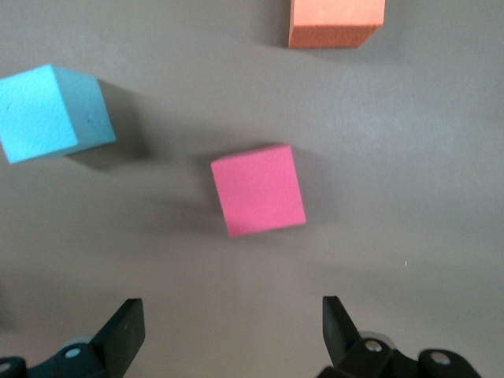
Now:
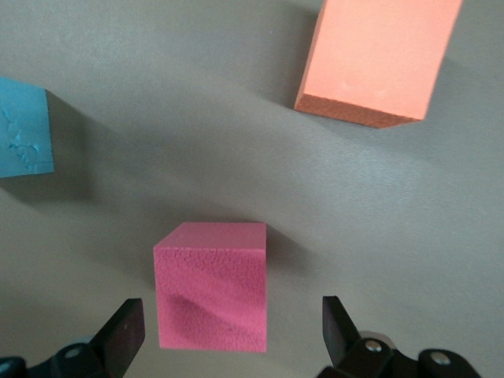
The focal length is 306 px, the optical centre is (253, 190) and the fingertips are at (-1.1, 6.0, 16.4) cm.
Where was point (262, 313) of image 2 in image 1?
[297, 193]
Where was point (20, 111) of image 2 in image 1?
[88, 95]
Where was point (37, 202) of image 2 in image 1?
[109, 168]
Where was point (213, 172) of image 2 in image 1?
[237, 112]
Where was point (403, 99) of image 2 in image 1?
[366, 11]
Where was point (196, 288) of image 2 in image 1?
[246, 188]
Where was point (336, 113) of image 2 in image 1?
[321, 40]
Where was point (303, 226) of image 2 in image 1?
[316, 138]
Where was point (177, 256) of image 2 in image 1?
[229, 169]
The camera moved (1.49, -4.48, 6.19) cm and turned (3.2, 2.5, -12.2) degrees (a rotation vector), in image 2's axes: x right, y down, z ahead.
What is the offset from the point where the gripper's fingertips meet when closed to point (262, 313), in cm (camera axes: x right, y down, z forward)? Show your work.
In image 1: (297, 193)
Lens distortion: small
Corrected for the turn = (297, 193) rotated by (-3.2, -2.5, 12.2) degrees = (280, 218)
Parallax in y = 218 - 313 = -95 px
Pixels from centre = 218 - 190 = 28 px
Depth = (focal length * move down - pixels from centre * move ahead) / parallax = (306 * (-4.48) - 28 * 6.19) / (-95) = (-1370.88 - 173.32) / (-95) = -1544.2 / (-95) = 16.3 cm
Right of the camera = (x - centre x) * depth / focal length = (262 - 253) * 16.3 / 306 = 0.5 cm
Down from the camera = (y - centre y) * depth / focal length = (313 - 190) * 16.3 / 306 = 6.6 cm
From the fingertips = (right, down, depth) - fingertips = (0.5, 6.6, 16.3) - (-1.1, 6.0, 16.4) = (1.6, 0.6, -0.1) cm
Would the fingertips close on that exact spot? yes
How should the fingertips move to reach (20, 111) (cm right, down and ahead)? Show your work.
In image 1: (88, 95)
Lens distortion: small
Corrected for the turn = (88, 95) rotated by (-3.2, -2.5, 12.2) degrees = (96, 77)
Parallax in x = 96 - 20 = 76 px
Pixels from centre = 96 - 253 = -157 px
Depth = (focal length * move right - pixels from centre * move ahead) / parallax = (306 * 1.49 - (-157) * 6.19) / 76 = (455.94 - (-971.83)) / 76 = 1427.77 / 76 = 18.8 cm
Right of the camera: about -14.5 cm
Down from the camera: about -4.9 cm
From the fingertips = (right, down, depth) - fingertips = (-14.5, -4.9, 18.8) - (-1.1, 6.0, 16.4) = (-13.4, -10.9, 2.4) cm
Would the fingertips close on that exact spot? no
